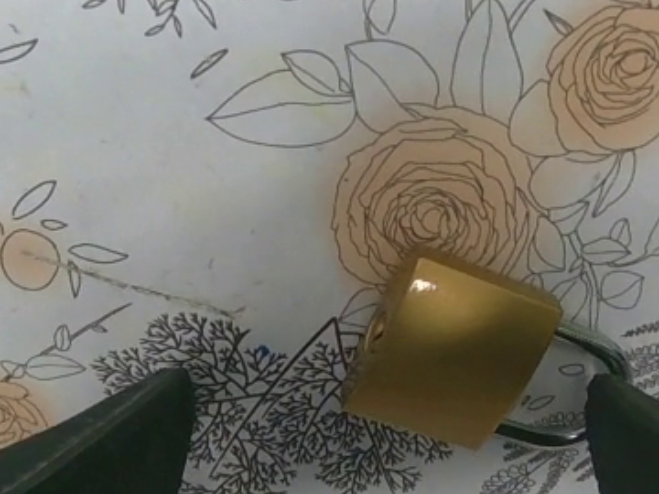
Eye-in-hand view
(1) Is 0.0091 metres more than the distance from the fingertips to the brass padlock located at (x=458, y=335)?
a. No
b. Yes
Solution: a.
